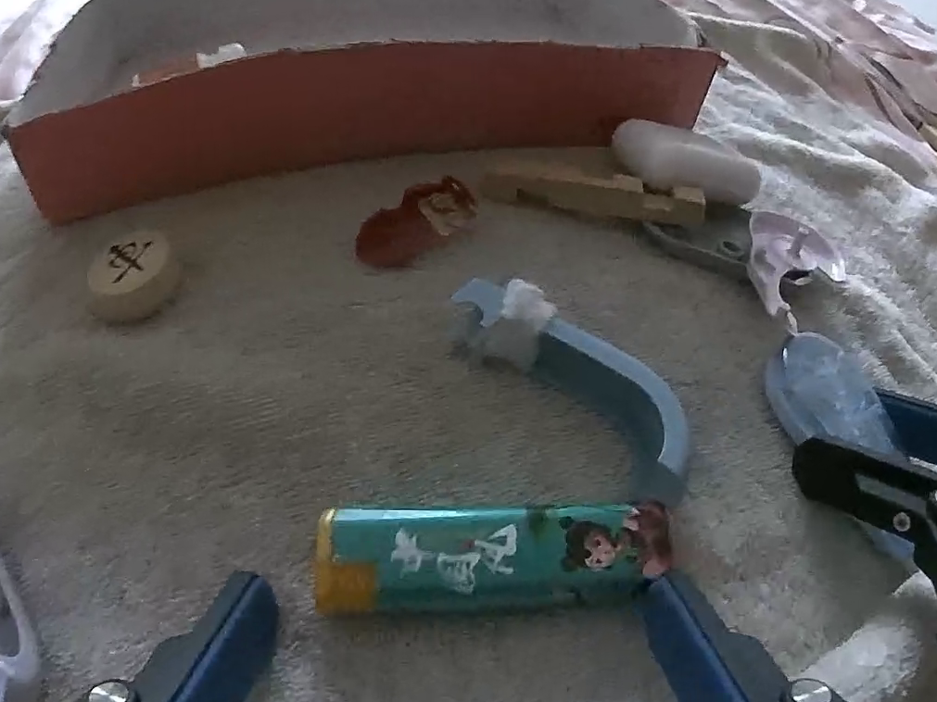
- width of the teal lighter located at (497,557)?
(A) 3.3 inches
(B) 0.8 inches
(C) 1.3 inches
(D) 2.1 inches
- B
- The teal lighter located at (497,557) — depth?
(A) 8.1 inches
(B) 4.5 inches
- B
